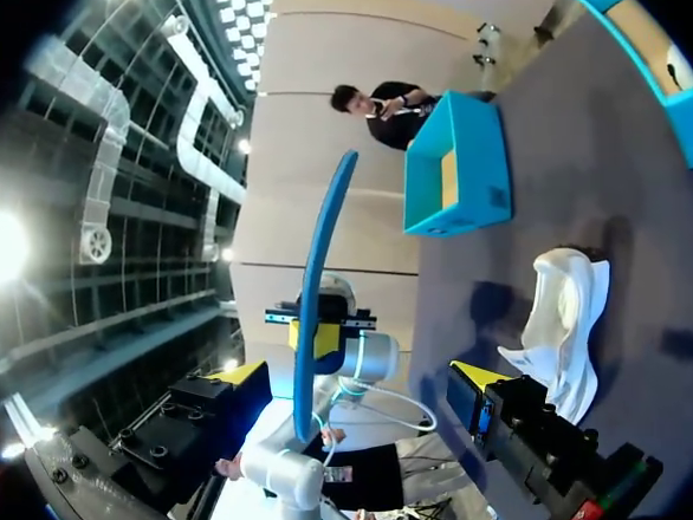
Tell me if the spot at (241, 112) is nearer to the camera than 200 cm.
no
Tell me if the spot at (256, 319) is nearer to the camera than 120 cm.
no
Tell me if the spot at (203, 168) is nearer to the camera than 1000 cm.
yes
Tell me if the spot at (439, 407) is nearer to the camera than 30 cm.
no
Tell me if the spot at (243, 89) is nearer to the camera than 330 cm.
no
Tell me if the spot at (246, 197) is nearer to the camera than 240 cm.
yes
